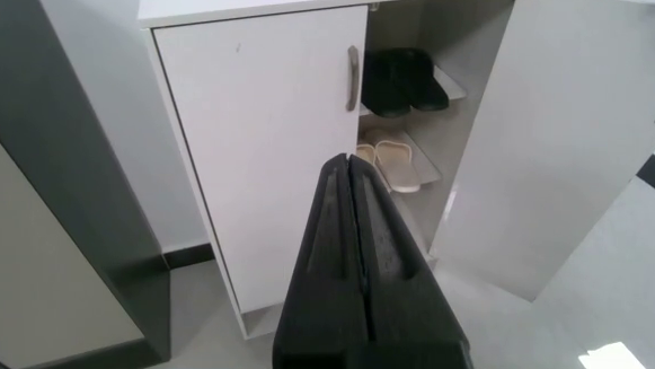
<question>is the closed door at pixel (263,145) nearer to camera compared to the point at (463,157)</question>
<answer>Yep.</answer>
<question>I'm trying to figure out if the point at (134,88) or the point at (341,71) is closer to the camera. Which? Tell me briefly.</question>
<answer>the point at (341,71)</answer>
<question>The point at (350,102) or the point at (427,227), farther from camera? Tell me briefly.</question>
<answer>The point at (427,227), I'd say.</answer>
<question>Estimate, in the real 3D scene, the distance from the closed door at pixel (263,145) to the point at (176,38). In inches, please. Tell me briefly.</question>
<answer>Roughly 6.5in in a straight line.</answer>
